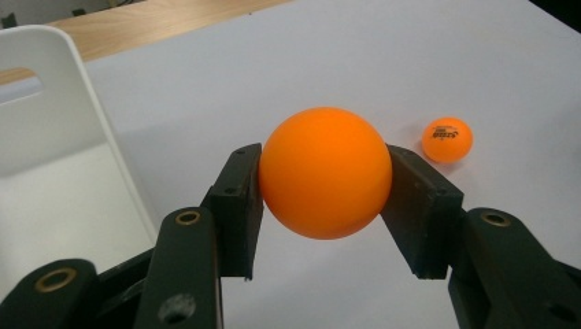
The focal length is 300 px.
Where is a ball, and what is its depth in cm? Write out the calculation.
Position in the image: (447, 137)
Edges: (447, 118), (447, 162)
Apparent span = 162 - 118 = 44 px
Real span: about 3.7 cm
Depth = focal length * real span / apparent span = 300 * 3.7 / 44 = 25.2 cm
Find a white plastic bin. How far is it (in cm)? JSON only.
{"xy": [76, 215], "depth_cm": 20.9}
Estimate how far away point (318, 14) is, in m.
0.36
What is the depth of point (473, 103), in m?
0.32
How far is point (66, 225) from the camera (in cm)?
20.5
